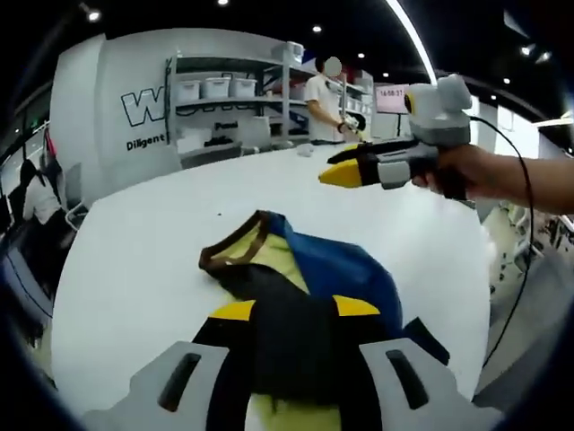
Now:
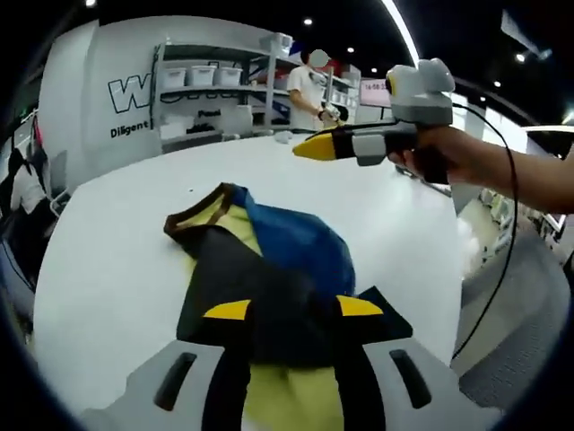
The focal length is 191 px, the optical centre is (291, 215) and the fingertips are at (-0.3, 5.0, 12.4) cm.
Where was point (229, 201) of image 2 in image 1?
[266, 230]
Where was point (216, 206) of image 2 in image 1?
[252, 235]
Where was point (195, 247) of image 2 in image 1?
[236, 285]
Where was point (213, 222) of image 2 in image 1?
[252, 255]
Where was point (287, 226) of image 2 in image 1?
[332, 260]
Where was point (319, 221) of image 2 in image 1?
[363, 252]
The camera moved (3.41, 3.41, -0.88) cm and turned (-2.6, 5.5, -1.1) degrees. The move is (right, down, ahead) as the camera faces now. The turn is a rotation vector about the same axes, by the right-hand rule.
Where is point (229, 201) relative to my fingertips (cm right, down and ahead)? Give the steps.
Same point in image 1: (266, 230)
Lens distortion: small
Corrected for the turn = (266, 230) rotated by (2.6, -5.5, 1.1) degrees = (247, 221)
Disparity in y = 221 - 201 = 20 px
Pixels from centre = 221 - 215 = 6 px
Depth = (focal length · move down - pixels from centre · move ahead) / disparity = (191 · 3.41 - 6 · (-0.88)) / 20 = (651.31 - (-5.28)) / 20 = 656.59 / 20 = 32.8 cm
Right of the camera ≈ -11.1 cm
Down from the camera ≈ -2.5 cm
From the fingertips = (right, down, depth) - fingertips = (-11.1, -2.5, 32.8) - (-0.3, 5.0, 12.4) = (-10.8, -7.5, 20.4) cm
Would closing now pinch that exact spot? no
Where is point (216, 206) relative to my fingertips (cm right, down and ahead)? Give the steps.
Same point in image 1: (252, 235)
Lens distortion: small
Corrected for the turn = (252, 235) rotated by (2.6, -5.5, 1.1) degrees = (232, 226)
Disparity in y = 226 - 206 = 20 px
Pixels from centre = 226 - 215 = 11 px
Depth = (focal length · move down - pixels from centre · move ahead) / disparity = (191 · 3.41 - 11 · (-0.88)) / 20 = (651.31 - (-9.68)) / 20 = 660.99 / 20 = 33.0 cm
Right of the camera ≈ -13.7 cm
Down from the camera ≈ -1.7 cm
From the fingertips = (right, down, depth) - fingertips = (-13.7, -1.7, 33.0) - (-0.3, 5.0, 12.4) = (-13.4, -6.7, 20.6) cm
Would closing now pinch that exact spot? no
